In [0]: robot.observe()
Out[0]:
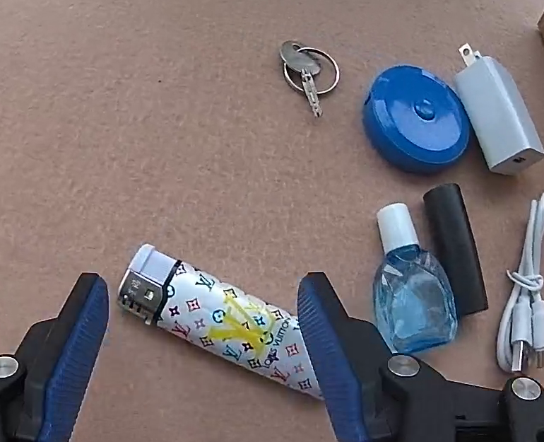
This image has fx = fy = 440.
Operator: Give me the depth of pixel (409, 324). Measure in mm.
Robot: 140
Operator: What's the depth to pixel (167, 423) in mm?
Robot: 130
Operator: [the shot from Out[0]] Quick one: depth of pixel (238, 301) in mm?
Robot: 135
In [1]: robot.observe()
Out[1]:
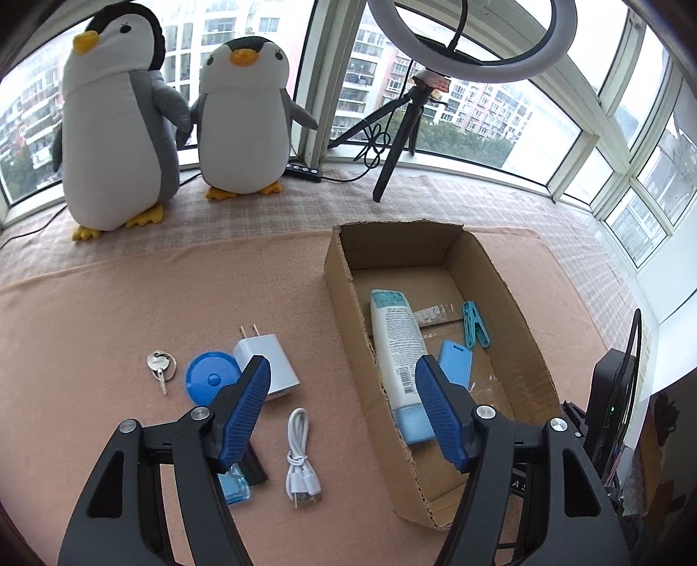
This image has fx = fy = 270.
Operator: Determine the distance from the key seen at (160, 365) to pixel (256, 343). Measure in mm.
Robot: 91
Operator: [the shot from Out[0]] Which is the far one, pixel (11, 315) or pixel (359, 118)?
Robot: pixel (359, 118)
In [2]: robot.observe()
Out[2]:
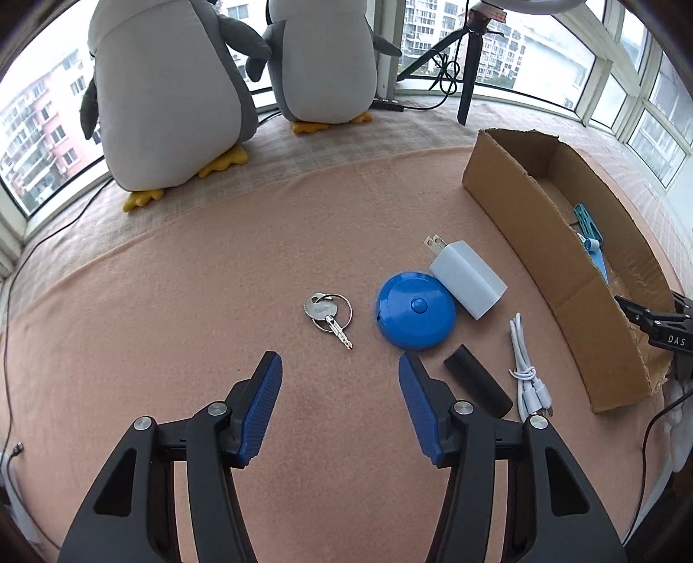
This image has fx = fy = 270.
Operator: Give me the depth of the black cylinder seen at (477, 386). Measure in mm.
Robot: 128
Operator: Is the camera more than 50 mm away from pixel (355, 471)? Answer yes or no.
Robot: Yes
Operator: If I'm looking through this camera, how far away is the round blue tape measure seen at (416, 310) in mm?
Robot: 149
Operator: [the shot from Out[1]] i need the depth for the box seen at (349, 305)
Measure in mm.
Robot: 199
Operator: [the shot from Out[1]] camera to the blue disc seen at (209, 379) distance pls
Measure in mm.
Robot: 177
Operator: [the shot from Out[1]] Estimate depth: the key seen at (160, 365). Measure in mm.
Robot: 179
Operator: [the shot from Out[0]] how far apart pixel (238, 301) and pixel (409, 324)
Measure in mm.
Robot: 58
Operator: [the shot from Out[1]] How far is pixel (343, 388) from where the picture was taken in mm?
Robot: 211
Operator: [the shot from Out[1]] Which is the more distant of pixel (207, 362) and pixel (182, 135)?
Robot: pixel (182, 135)
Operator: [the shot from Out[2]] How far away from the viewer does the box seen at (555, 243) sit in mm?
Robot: 140
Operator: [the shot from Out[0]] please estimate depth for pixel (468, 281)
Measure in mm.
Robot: 150
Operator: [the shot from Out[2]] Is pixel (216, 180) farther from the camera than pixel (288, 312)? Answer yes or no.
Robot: Yes
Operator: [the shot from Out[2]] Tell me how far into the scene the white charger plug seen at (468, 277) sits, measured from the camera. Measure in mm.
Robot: 143
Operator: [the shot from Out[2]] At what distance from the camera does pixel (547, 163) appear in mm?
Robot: 231
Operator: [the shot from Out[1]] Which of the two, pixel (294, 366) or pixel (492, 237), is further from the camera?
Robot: pixel (492, 237)
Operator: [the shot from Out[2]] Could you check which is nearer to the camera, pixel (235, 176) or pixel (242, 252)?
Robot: pixel (242, 252)
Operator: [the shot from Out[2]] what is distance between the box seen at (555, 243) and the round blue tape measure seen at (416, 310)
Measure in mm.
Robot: 115
